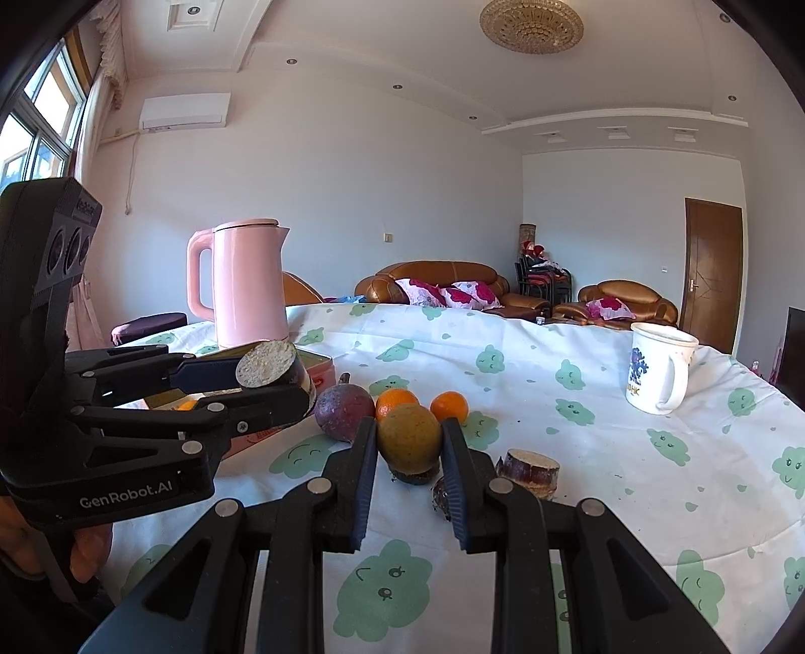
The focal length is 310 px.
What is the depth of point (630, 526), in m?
0.137
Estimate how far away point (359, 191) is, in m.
2.719
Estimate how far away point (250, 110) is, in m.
1.846
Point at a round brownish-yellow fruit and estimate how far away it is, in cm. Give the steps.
Position in the image: (409, 432)
Opposite edges: (409, 403), (409, 474)
Span in pixels = 474 - 403 = 71 px
Real span ≈ 2.7 cm
Distance from the camera = focal length · real span / span in pixels = 310 · 2.7 / 71 = 11.8 cm
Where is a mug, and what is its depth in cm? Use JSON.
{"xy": [660, 348], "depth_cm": 25.9}
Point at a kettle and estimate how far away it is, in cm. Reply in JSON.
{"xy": [247, 312], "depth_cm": 46.2}
